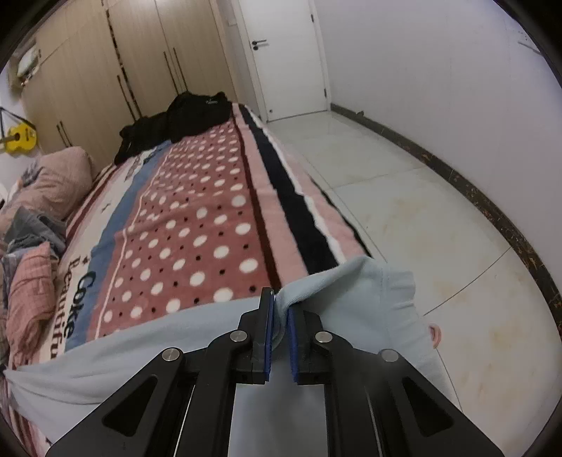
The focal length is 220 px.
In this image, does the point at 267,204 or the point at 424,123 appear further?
the point at 424,123

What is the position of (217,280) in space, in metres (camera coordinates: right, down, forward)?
(-0.061, 0.043, 0.217)

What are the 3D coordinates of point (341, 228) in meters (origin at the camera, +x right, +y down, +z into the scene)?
(0.078, -0.014, 0.252)

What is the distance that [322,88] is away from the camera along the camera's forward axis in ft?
6.798

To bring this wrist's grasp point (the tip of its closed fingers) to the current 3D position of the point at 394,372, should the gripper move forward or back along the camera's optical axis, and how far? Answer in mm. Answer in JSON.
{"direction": "back", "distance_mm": 72}

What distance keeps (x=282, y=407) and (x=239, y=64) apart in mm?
2547

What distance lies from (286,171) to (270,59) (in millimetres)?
2264

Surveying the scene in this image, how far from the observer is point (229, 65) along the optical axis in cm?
130.3

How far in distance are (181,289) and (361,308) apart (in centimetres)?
18.5

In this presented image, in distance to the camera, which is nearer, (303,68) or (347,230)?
(347,230)

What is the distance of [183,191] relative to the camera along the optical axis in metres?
0.382

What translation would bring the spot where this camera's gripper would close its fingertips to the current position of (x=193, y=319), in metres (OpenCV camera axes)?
(-0.075, 0.035, 0.046)

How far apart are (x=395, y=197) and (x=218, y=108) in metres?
0.959

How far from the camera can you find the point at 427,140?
109.2 cm

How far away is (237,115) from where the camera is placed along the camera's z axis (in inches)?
27.90

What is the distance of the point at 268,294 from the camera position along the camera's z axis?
0.379ft

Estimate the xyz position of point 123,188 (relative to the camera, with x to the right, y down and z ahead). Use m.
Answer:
(-0.460, -0.153, 0.522)

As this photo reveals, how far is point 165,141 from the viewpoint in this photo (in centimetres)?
74.3

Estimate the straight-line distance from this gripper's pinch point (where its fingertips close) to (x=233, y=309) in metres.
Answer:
0.066

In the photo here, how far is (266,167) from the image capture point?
0.379 meters

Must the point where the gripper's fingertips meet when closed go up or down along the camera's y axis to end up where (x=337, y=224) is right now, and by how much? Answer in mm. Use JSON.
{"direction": "up", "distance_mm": 55}

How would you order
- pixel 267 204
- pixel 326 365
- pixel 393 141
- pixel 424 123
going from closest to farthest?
pixel 326 365, pixel 267 204, pixel 424 123, pixel 393 141

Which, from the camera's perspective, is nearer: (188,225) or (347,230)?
(347,230)

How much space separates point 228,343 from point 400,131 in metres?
1.827

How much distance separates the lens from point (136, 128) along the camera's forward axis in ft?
2.501

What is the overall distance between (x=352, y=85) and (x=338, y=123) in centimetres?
44.8

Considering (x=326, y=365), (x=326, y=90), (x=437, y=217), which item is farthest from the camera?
(x=326, y=90)
